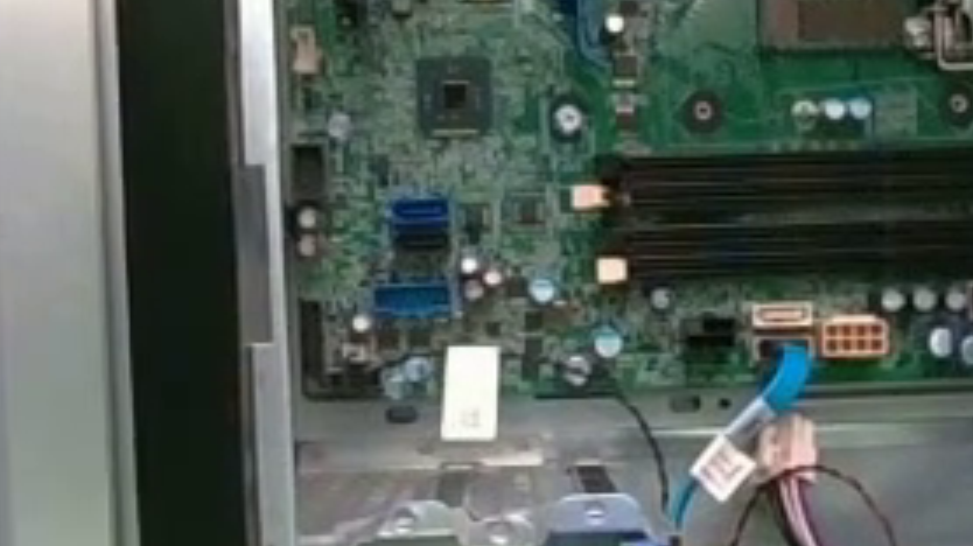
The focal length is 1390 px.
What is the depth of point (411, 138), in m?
0.396
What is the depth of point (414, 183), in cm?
39.6
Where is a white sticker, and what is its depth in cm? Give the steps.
Position in the image: (470, 369)
Edge pixels: (470, 348), (470, 439)
Span in the image = 439 − 348 = 91 px
Actual span ≈ 2.3 cm
Depth = focal length × actual span / span in the image = 1390 × 2.3 / 91 = 35.1 cm
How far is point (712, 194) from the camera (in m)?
0.394
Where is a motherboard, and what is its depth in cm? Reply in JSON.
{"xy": [642, 117], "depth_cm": 39.7}
